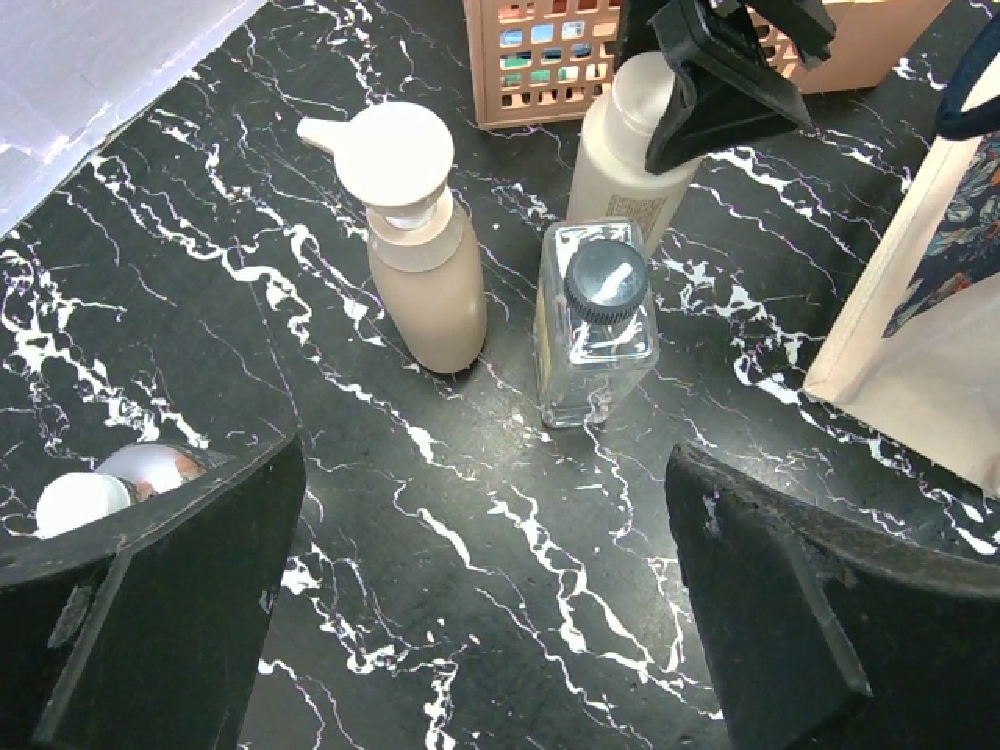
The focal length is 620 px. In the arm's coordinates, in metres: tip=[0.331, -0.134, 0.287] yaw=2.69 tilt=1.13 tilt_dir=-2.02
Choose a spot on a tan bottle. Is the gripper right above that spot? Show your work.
Tan bottle: pixel (394, 152)
Where the gripper would land: (491, 512)
Gap right in the image ≈ -0.038 m
Gap up in the image ≈ 0.131 m
Image right, in the arm's axes = (cos(yaw), sin(yaw)) = (cos(2.69), sin(2.69)) = (-0.900, 0.436)
Image up, in the arm's axes = (-sin(yaw), cos(yaw)) = (-0.436, -0.900)
Move = gap right × image right + gap up × image up = -0.038 × (-0.900, 0.436) + 0.131 × (-0.436, -0.900) = (-0.023, -0.134) m
Target = tip + move = (0.331, -0.134) + (-0.023, -0.134) = (0.308, -0.268) m
Distance to move = √((-0.023)² + (-0.134)²) = 0.136 m
Lined up (within 0.02 m)? 0.136 ≥ 0.02, so no
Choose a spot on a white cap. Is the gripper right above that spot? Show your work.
White cap: pixel (74, 500)
Where the gripper would land: (491, 512)
Gap right in the image ≈ -0.174 m
Gap up in the image ≈ -0.006 m
Image right, in the arm's axes = (cos(yaw), sin(yaw)) = (cos(2.69), sin(2.69)) = (-0.900, 0.436)
Image up, in the arm's axes = (-sin(yaw), cos(yaw)) = (-0.436, -0.900)
Move = gap right × image right + gap up × image up = -0.174 × (-0.900, 0.436) + (-0.006) × (-0.436, -0.900) = (0.159, -0.070) m
Target = tip + move = (0.331, -0.134) + (0.159, -0.070) = (0.490, -0.204) m
Distance to move = √(0.159² + (-0.070)²) = 0.174 m
Lined up (within 0.02 m)? 0.174 ≥ 0.02, so no
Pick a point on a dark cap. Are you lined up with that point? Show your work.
Dark cap: pixel (605, 272)
Where the gripper would land: (491, 512)
Gap right in the image ≈ 0.049 m
Gap up in the image ≈ 0.091 m
Image right, in the arm's axes = (cos(yaw), sin(yaw)) = (cos(2.69), sin(2.69)) = (-0.900, 0.436)
Image up, in the arm's axes = (-sin(yaw), cos(yaw)) = (-0.436, -0.900)
Move = gap right × image right + gap up × image up = 0.049 × (-0.900, 0.436) + 0.091 × (-0.436, -0.900) = (-0.084, -0.061) m
Target = tip + move = (0.331, -0.134) + (-0.084, -0.061) = (0.247, -0.195) m
Distance to move = √((-0.084)² + (-0.061)²) = 0.104 m
Lined up (within 0.02 m)? 0.104 ≥ 0.02, so no
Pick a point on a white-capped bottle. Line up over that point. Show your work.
White-capped bottle: pixel (613, 183)
Where the gripper would land: (491, 512)
Gap right in the image ≈ 0.066 m
Gap up in the image ≈ 0.170 m
Image right, in the arm's axes = (cos(yaw), sin(yaw)) = (cos(2.69), sin(2.69)) = (-0.900, 0.436)
Image up, in the arm's axes = (-sin(yaw), cos(yaw)) = (-0.436, -0.900)
Move = gap right × image right + gap up × image up = 0.066 × (-0.900, 0.436) + 0.170 × (-0.436, -0.900) = (-0.134, -0.124) m
Target = tip + move = (0.331, -0.134) + (-0.134, -0.124) = (0.197, -0.258) m
Distance to move = √((-0.134)² + (-0.124)²) = 0.183 m
Lined up to begin with (within 0.02 m)? 0.183 ≥ 0.02, so no
